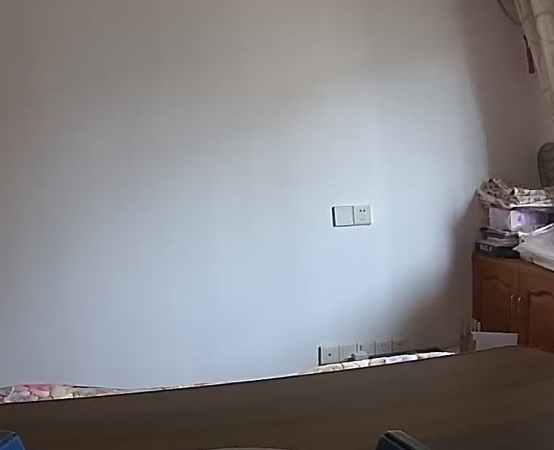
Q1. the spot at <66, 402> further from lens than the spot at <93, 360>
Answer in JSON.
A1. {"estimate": false}

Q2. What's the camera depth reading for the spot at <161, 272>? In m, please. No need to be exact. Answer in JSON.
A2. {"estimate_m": 2.2}

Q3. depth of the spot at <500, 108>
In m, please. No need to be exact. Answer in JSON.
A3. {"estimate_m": 2.3}

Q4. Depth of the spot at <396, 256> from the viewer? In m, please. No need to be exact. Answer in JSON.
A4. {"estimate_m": 2.3}

